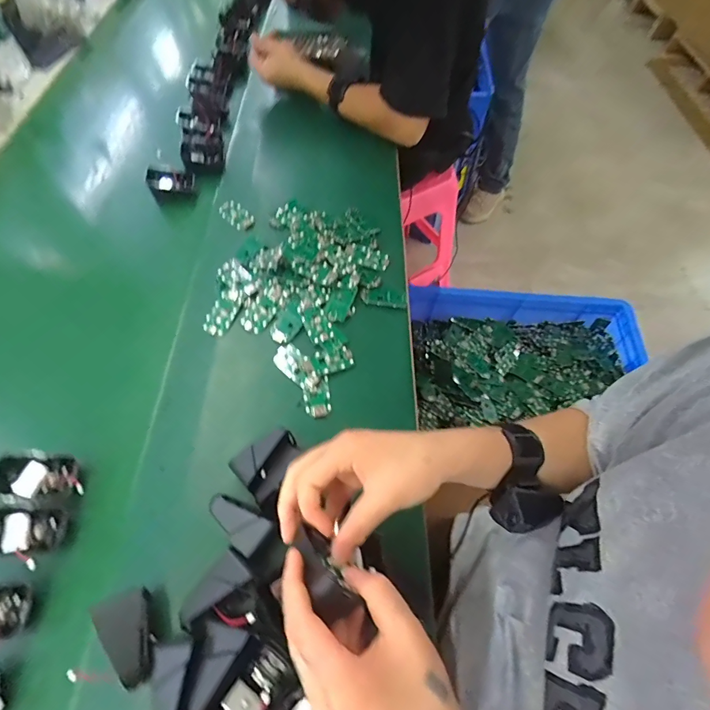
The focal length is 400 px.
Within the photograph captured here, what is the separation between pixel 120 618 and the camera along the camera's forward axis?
12.63 inches

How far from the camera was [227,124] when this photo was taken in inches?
30.38

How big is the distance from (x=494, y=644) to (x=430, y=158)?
105.8 cm

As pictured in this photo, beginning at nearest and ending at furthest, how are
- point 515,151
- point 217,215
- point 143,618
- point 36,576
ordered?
point 143,618 < point 36,576 < point 217,215 < point 515,151

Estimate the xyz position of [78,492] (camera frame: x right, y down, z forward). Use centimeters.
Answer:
(-27.5, 13.7, 39.7)

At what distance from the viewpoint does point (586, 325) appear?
91.4cm

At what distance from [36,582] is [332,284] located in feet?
1.437

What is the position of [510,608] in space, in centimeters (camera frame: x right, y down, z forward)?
(14.9, 24.4, 38.4)

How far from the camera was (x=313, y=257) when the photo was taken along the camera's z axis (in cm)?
55.3

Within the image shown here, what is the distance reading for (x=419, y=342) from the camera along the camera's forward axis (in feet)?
2.898

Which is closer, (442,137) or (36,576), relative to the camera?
(36,576)

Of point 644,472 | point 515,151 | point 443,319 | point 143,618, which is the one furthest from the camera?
point 515,151

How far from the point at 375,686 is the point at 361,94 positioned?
78.0cm

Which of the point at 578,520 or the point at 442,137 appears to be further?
the point at 442,137

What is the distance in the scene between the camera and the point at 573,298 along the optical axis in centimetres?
86.5

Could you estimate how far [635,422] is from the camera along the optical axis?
0.964ft

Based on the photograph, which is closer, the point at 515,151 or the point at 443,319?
the point at 443,319

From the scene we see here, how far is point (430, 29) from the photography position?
2.108ft

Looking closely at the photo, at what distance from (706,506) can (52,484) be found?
0.532m

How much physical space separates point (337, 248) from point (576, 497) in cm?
41.5

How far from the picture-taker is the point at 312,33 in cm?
83.1

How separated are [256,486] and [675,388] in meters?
0.352

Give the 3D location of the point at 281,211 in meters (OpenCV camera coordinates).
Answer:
(-0.115, -0.224, 0.624)
